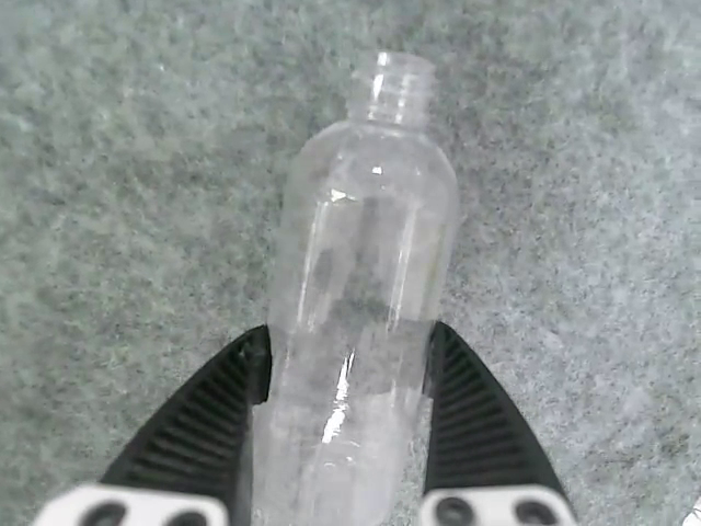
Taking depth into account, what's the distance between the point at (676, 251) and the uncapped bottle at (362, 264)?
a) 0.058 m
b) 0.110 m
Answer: b)
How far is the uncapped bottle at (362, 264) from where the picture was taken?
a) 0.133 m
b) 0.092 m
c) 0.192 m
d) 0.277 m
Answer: a)
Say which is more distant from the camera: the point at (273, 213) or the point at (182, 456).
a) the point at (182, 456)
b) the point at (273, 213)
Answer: b)
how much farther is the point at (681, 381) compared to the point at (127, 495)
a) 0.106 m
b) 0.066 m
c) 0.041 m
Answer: a)
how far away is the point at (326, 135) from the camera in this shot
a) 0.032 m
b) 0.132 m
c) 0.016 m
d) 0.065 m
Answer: b)
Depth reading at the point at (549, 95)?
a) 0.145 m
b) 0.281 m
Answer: a)
